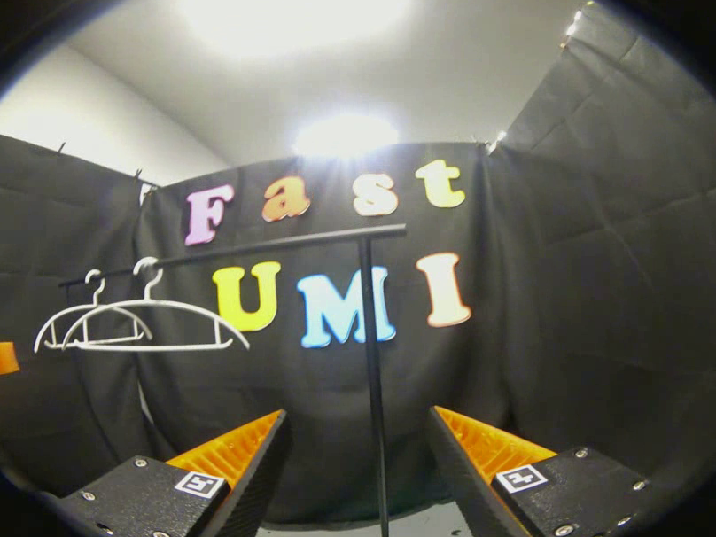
Distance from camera: which is greater, pixel x=232, y=354 or pixel x=380, y=424?
[A] pixel x=232, y=354 [B] pixel x=380, y=424

A

Need depth of pixel x=548, y=167 from the camera.
[A] 37.0 cm [B] 69.7 cm

B

distance from camera to pixel x=221, y=218?
[A] 241.9 cm [B] 122.8 cm

B

From where the camera stands, is pixel x=161, y=115 or pixel x=306, y=182 closer?
[A] pixel x=161, y=115 [B] pixel x=306, y=182

B

How far off is pixel x=368, y=479 from pixel x=221, y=218?
[A] 150.8 cm [B] 105.7 cm [C] 307.3 cm [D] 215.3 cm

A

Could you work out the distance between pixel x=232, y=354 and pixel x=380, y=424?
[A] 231.0 cm [B] 140.3 cm [C] 85.2 cm [D] 51.7 cm

C

